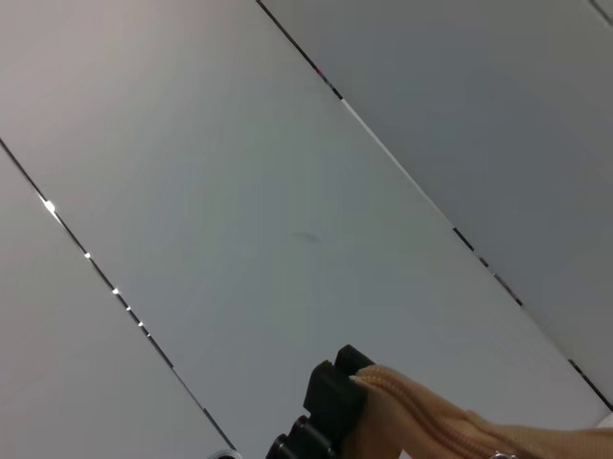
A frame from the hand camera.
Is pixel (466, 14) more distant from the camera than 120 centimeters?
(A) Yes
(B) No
B

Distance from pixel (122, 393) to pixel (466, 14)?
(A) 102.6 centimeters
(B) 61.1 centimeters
B

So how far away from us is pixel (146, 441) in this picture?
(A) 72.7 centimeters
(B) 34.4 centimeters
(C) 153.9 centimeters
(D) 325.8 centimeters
A

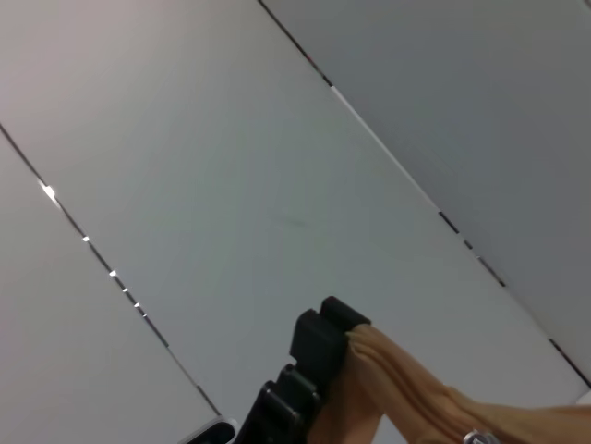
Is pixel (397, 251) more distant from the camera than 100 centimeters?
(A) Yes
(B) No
B

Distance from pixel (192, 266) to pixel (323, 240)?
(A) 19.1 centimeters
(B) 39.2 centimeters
A

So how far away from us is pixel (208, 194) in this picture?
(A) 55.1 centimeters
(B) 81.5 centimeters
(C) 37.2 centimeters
B

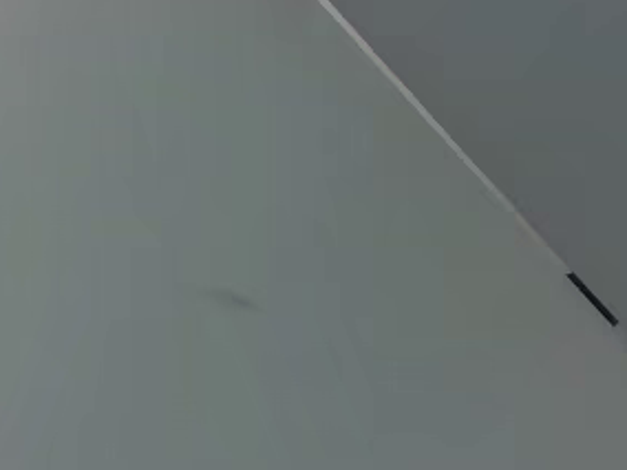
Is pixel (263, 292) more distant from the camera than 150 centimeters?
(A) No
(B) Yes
A

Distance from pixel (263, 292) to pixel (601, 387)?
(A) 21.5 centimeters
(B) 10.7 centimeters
A

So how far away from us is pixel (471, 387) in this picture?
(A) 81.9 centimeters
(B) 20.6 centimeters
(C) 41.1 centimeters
A

